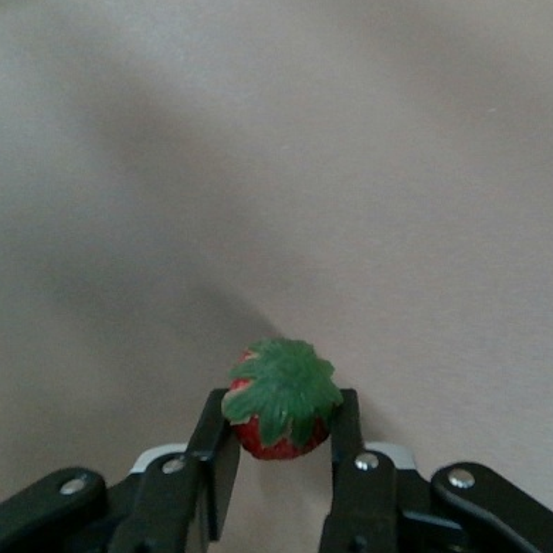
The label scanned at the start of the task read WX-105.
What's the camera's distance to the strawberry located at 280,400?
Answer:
The strawberry located at 280,400 appears at a camera distance of 138 mm.
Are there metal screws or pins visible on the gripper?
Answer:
Yes, there are.
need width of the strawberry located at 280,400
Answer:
The width of the strawberry located at 280,400 is 30 mm.
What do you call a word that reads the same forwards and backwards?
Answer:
A word that reads the same in both directions is called a palindrome.
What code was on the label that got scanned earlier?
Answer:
The scanned label read WX-105.
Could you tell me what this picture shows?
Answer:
A black two-fingered gripper holds a red strawberry with a green leafy top in front of a plain, pale grayish-beige surface.
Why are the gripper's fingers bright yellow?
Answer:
The gripper's fingers are actually black, not bright yellow.
